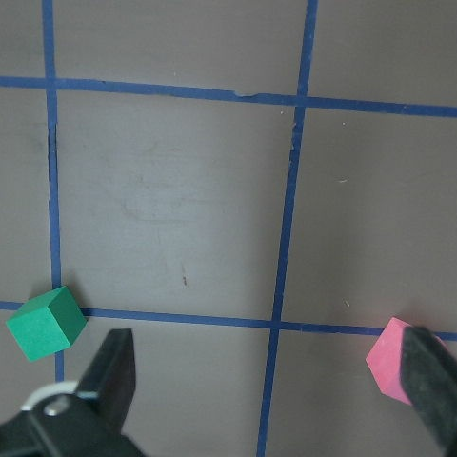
[request] How far should you strafe to line up with the green cube located at 49,323? Tell me briefly.
[reply] 199 millimetres left or so.
[request] What's the approach-axis offset to the green cube located at 49,323 from the fingertips? Tell me briefly.
[reply] Still 254 millimetres.
